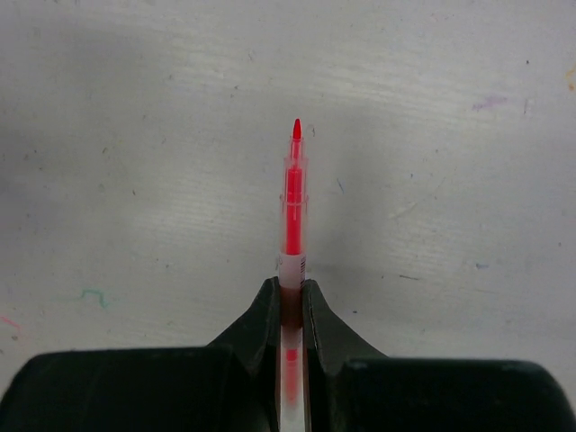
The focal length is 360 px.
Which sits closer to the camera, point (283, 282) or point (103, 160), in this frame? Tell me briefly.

Pretty sure it's point (283, 282).

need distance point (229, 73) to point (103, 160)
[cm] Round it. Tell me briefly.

I'd say 8 cm.

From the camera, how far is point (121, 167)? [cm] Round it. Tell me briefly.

It's roughly 17 cm from the lens.

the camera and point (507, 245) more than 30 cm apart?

no

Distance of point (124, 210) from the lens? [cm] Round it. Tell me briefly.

18 cm, roughly.

